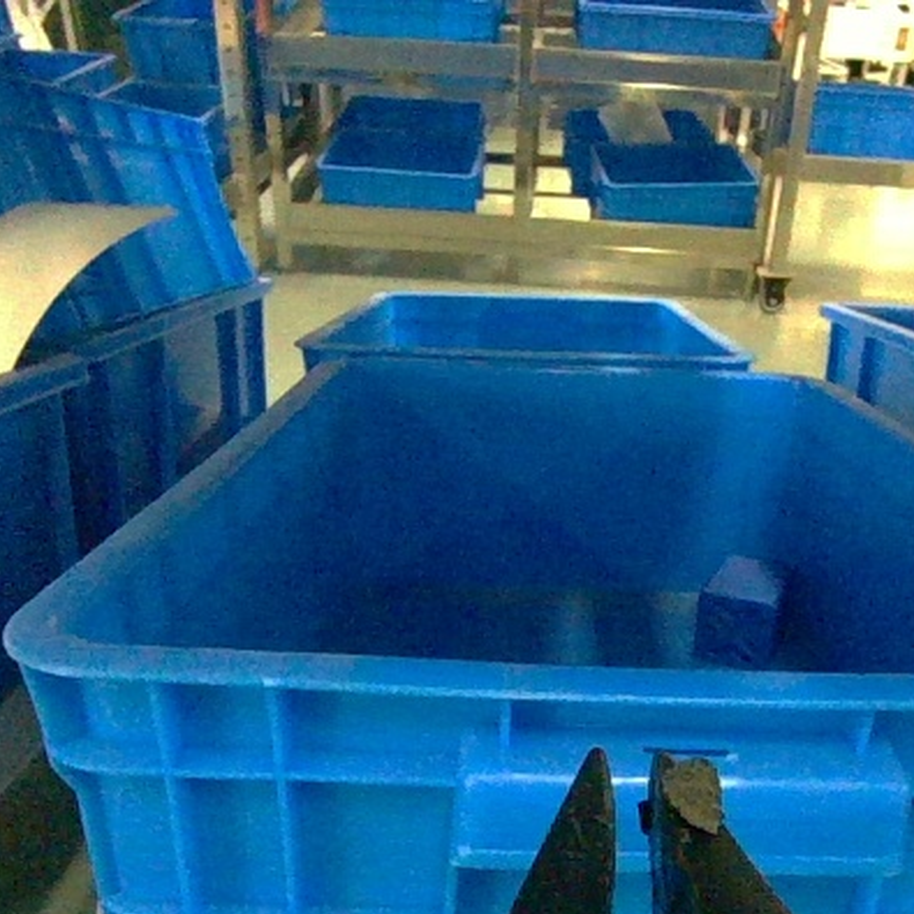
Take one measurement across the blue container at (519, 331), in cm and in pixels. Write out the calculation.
True size: about 32.6 cm
Opposite edges: (311, 333), (716, 331)
Size in pixels = sqrt((716 - 311)^2 + (333 - 331)^2) = 405 px
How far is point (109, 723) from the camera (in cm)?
21.5
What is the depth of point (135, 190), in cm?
72.2
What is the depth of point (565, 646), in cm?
57.4
